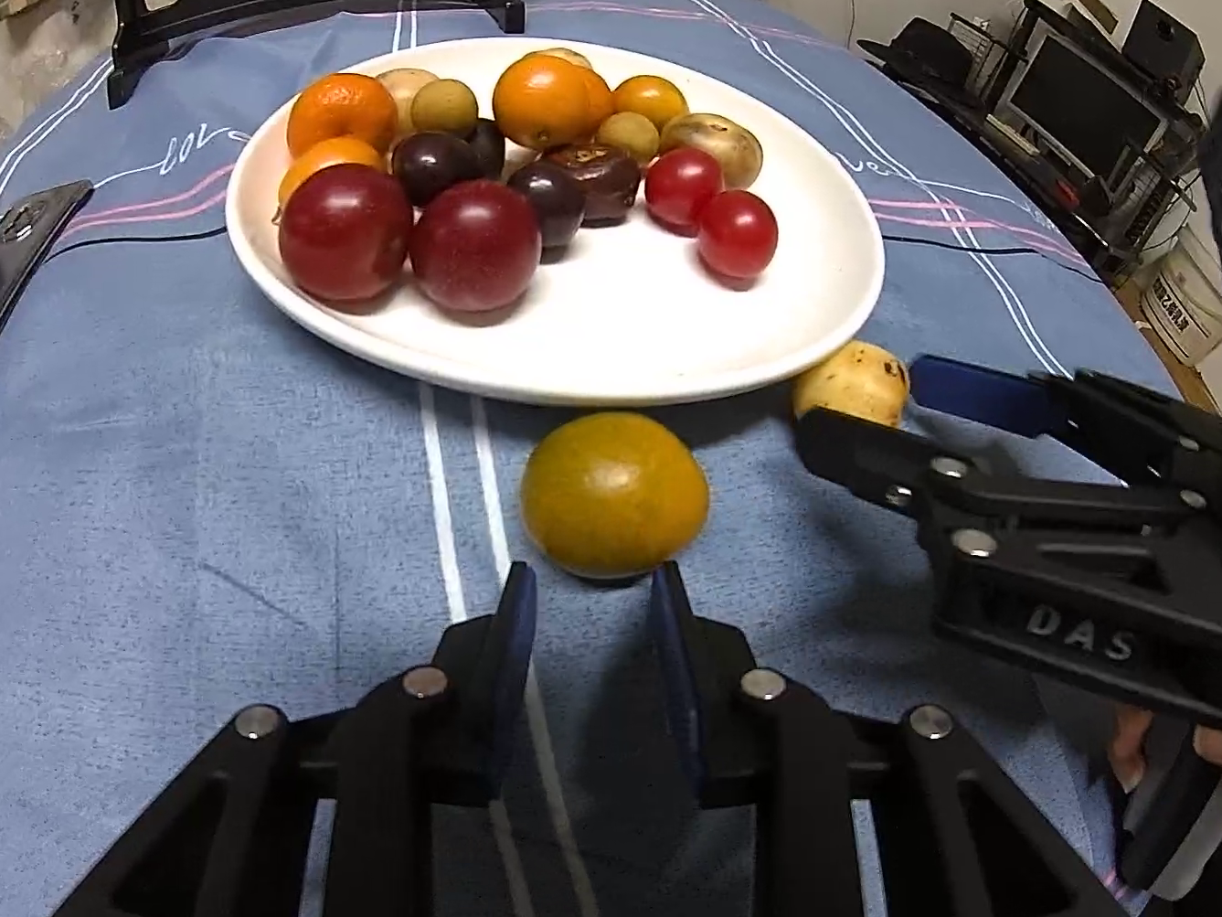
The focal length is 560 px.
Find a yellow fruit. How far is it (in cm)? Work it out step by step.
Pixel: (613, 495)
Opposite edges: (531, 540), (688, 450)
Size in the image = sqrt((688 - 531)^2 + (540 - 450)^2) = 181 px
True size: about 3.9 cm
Distance = focal length * true size / size in the image = 560 * 3.9 / 181 = 12.1 cm
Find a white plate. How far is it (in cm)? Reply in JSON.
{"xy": [623, 322], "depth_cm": 17.9}
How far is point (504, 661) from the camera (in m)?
0.089
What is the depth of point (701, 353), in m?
0.176
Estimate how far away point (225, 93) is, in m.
0.246
